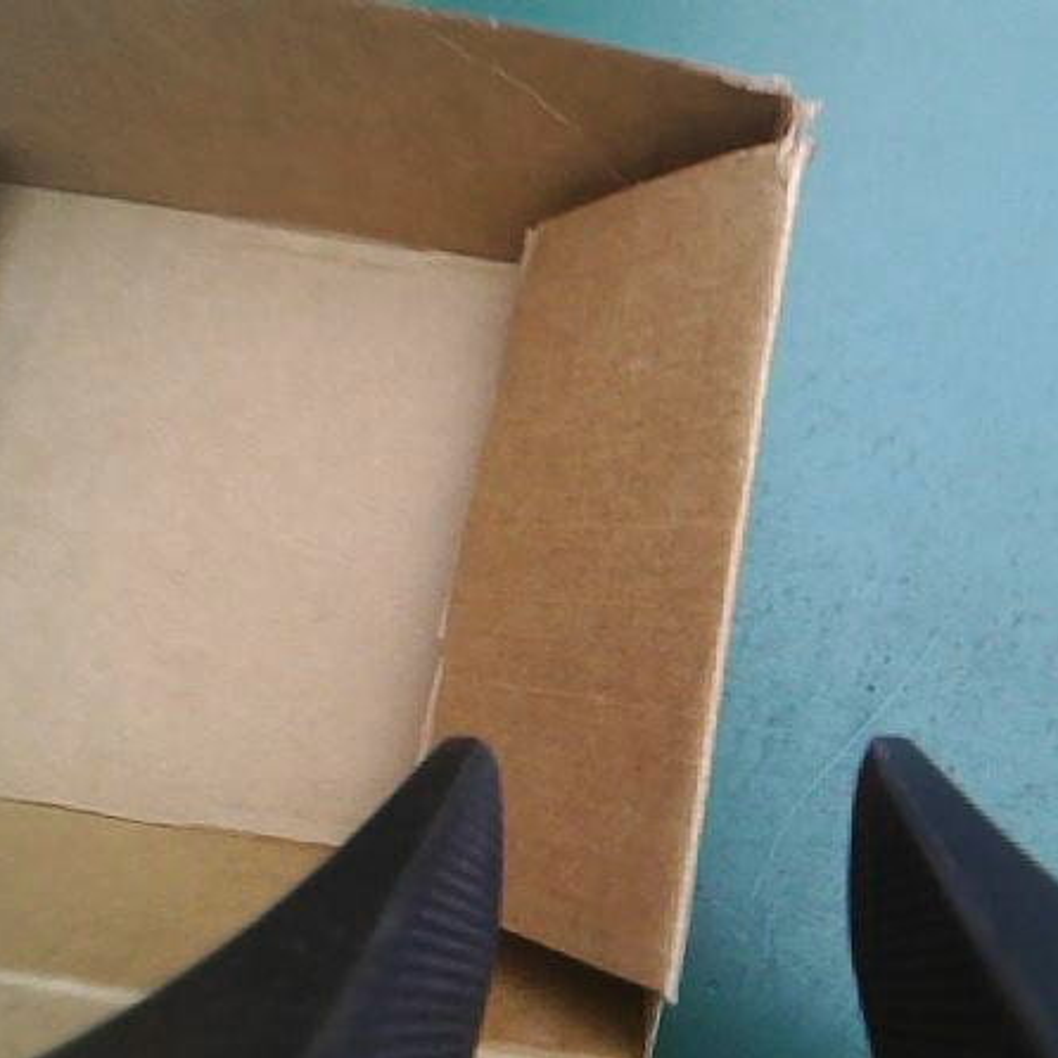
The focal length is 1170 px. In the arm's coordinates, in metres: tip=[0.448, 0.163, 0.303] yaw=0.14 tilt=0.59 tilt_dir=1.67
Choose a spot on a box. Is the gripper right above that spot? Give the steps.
Box: at (335, 330)
Going straight down, the gripper lands at: (635, 800)
Gap right in the picture ≈ -0.091 m
Gap up in the picture ≈ 0.132 m
Picture right, in the arm's axes = (cos(yaw), sin(yaw)) = (cos(0.14), sin(0.14)) = (0.990, 0.140)
Picture up, in the arm's axes = (-sin(yaw), cos(yaw)) = (-0.140, 0.990)
Move = gap right × picture right + gap up × picture up = -0.091 × (0.990, 0.140) + 0.132 × (-0.140, 0.990) = (-0.109, 0.118) m
New position = tip + move = (0.448, 0.163) + (-0.109, 0.118) = (0.339, 0.281) m
Distance to move = √((-0.109)² + 0.118²) = 0.161 m
Lined up (within 0.02 m)? 0.161 ≥ 0.02, so no
